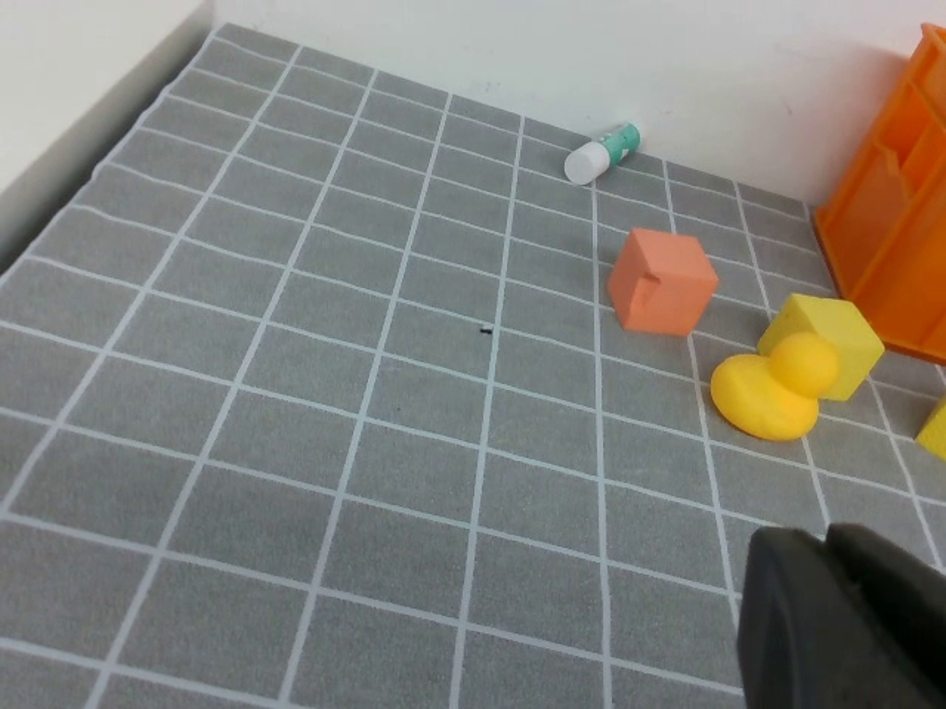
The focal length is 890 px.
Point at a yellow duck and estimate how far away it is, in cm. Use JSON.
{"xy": [766, 395], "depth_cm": 40.2}
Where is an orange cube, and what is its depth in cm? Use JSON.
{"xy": [661, 284], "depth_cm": 43.4}
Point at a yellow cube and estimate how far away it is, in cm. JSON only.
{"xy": [832, 318], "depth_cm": 43.0}
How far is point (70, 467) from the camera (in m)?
0.304
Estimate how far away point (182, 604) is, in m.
0.277
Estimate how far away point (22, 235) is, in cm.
41.1
